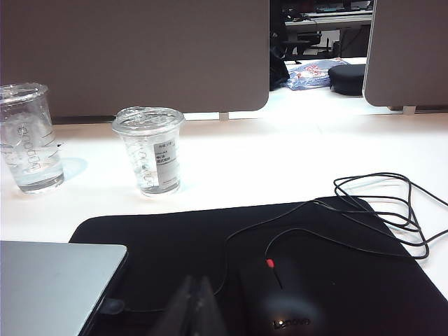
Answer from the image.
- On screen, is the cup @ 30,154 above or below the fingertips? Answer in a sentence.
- The cup @ 30,154 appears above the fingertips in the shot.
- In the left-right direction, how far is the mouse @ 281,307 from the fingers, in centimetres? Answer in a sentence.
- The lateral move that lines the hand up with the mouse @ 281,307 is 4.7 centimetres right.
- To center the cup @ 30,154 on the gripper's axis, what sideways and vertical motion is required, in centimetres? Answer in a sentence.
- The sideways and vertical offset from the gripper's axis to the cup @ 30,154 is 27.4 centimetres left and 13.7 centimetres down.
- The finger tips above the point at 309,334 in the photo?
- Yes.
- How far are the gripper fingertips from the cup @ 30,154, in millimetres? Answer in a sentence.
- From the end effector fingertips to the cup @ 30,154 it is 446 millimetres.
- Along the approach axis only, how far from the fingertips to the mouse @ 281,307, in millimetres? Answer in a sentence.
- Projected onto the approach axis, the distance from the fingertips to the mouse @ 281,307 comes to 88 millimetres.
